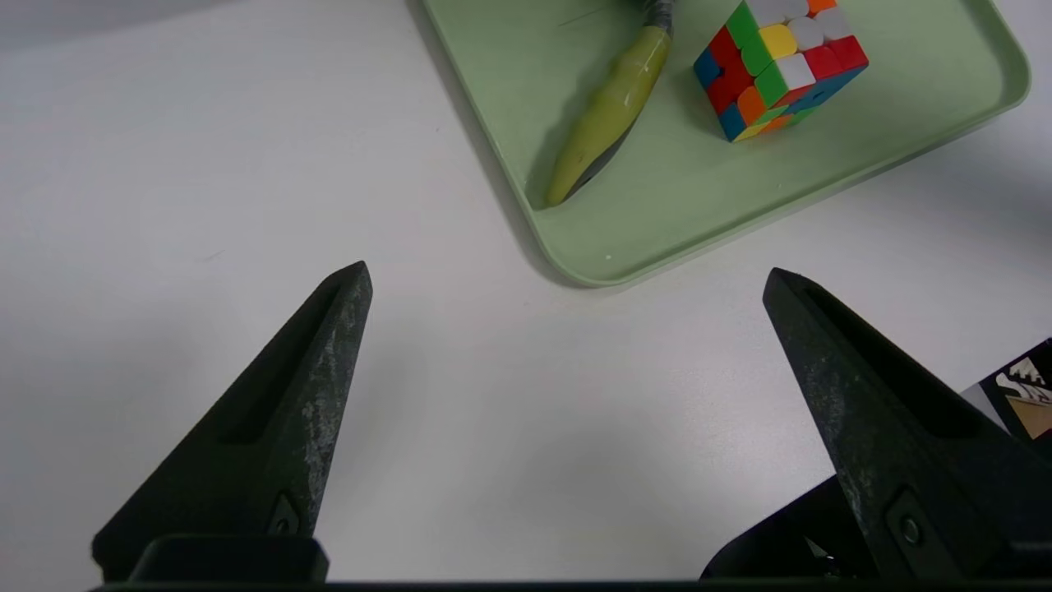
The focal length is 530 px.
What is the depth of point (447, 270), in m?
0.272
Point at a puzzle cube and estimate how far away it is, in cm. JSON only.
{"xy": [777, 61], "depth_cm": 26.4}
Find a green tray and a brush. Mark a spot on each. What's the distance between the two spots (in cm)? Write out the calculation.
Green tray: at (657, 222), depth: about 29.7 cm
Brush: at (612, 108), depth: about 27.4 cm
Gap across the image: about 6.3 cm
Depth gap = 29.7 - 27.4 = 2.3 cm
Total distance = sqrt(gap across the image^2 + depth gap^2) = sqrt(6.3^2 + 2.3^2) = 6.7 cm
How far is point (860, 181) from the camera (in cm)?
33.2
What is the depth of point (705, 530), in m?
0.269
